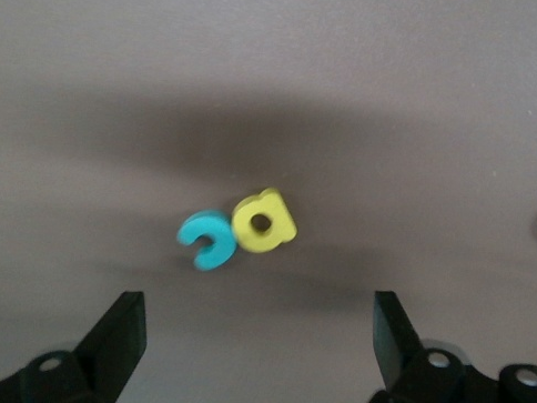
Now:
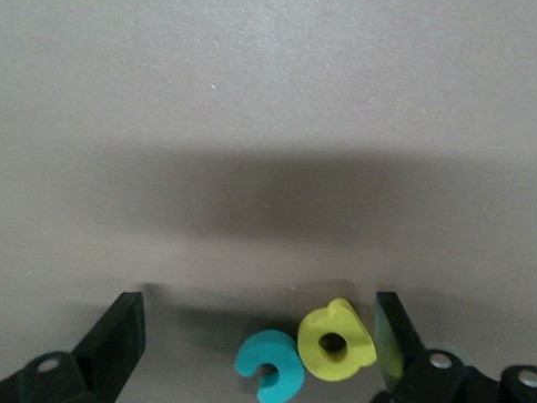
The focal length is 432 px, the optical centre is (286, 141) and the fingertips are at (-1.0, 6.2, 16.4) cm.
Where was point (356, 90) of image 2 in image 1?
[303, 15]
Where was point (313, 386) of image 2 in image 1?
[242, 257]
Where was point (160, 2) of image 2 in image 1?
out of view
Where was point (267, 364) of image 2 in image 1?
[205, 236]
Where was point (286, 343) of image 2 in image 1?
[223, 220]
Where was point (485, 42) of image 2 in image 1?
out of view
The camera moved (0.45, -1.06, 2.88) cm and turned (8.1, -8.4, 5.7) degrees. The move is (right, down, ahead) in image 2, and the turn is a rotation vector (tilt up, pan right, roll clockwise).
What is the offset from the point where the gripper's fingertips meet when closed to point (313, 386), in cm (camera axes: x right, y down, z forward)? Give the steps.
Same point in image 1: (242, 257)
Lens distortion: small
Without the rotation = (242, 257) rotated by (-8.1, 8.4, -5.7) degrees = (320, 326)
Parallax in y = 326 - 386 = -60 px
Pixels from centre = 326 - 141 = 185 px
Depth = (focal length * move down - pixels from centre * move ahead) / parallax = (432 * (-1.06) - 185 * 2.88) / (-60) = (-457.92 - 532.8) / (-60) = -990.72 / (-60) = 16.5 cm
Right of the camera = (x - centre x) * depth / focal length = (313 - 286) * 16.5 / 432 = 1.0 cm
Down from the camera = (y - centre y) * depth / focal length = (386 - 141) * 16.5 / 432 = 9.4 cm
From the fingertips = (right, down, depth) - fingertips = (1.0, 9.4, 16.5) - (-1.0, 6.2, 16.4) = (2.0, 3.2, 0.1) cm
Is that point where the fingertips would close? no
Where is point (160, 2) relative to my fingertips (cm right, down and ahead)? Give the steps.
Same point in image 1: out of view, so can't triangulate
Depth by eye ≈ 14.8 cm
Right of the camera = (x - centre x) * depth / focal length = (160 - 286) * 14.8 / 432 = -4.3 cm
Down from the camera = (y - centre y) * depth / focal length = (2 - 141) * 14.8 / 432 = -4.8 cm
From the fingertips = (right, down, depth) - fingertips = (-4.3, -4.8, 14.8) - (-1.0, 6.2, 16.4) = (-3.3, -11.0, -1.6) cm
Is that point where the fingertips would close? no
